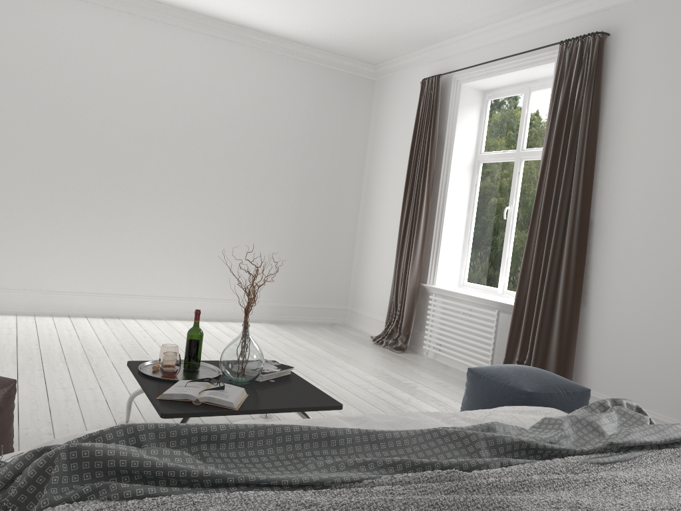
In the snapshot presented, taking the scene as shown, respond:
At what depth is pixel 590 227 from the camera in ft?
13.7

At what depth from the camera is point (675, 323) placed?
11.8 feet

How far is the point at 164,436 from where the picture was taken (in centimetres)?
127

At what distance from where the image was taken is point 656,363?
12.1 feet

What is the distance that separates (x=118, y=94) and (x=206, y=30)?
1100 mm

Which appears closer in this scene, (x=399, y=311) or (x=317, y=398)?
(x=317, y=398)

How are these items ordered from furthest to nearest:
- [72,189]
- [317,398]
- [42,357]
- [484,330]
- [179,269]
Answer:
[179,269] > [72,189] > [484,330] > [42,357] > [317,398]

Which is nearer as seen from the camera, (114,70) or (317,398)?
(317,398)

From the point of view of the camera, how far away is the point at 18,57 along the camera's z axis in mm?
5162

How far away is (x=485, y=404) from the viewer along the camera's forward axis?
11.0 feet

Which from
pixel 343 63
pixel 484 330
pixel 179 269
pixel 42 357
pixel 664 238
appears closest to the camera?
pixel 664 238

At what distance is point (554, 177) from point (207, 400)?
3.09 metres

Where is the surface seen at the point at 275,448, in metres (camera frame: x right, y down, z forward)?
(-0.15, 0.45, 1.38)

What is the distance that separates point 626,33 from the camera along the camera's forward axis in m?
4.06

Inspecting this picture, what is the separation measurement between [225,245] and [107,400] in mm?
3081

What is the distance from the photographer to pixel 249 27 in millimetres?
5994

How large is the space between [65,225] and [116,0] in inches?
84.3

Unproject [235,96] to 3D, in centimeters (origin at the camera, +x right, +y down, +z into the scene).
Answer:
(-109, -165, 613)

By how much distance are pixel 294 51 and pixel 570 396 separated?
15.2 ft

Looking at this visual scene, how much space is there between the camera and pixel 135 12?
556 centimetres

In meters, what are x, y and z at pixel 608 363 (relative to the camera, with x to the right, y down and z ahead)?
(1.80, 0.73, 3.96)

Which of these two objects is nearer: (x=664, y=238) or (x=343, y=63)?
(x=664, y=238)

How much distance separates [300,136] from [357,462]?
5.48 metres
